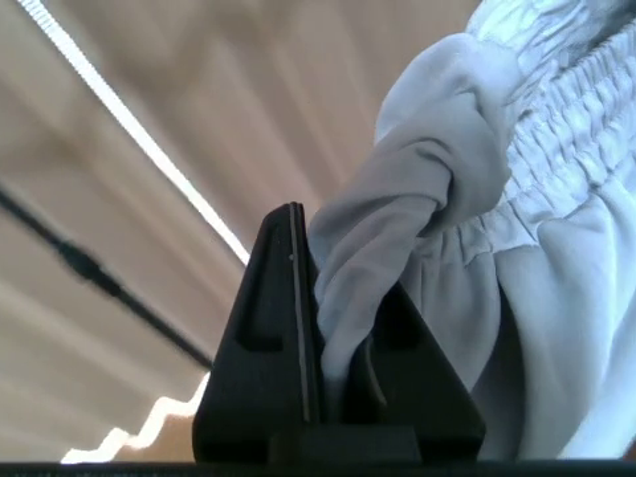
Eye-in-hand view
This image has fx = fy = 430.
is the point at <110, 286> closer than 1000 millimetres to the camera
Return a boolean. True
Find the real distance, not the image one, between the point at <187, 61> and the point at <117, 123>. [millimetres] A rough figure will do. ~143 millimetres.
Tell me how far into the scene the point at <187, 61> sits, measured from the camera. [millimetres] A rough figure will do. ~598 millimetres.
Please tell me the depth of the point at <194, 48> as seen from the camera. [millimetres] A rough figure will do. ~591 millimetres.
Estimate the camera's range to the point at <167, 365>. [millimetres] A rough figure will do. ~1033 millimetres.
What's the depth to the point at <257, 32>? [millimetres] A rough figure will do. ~615 millimetres.
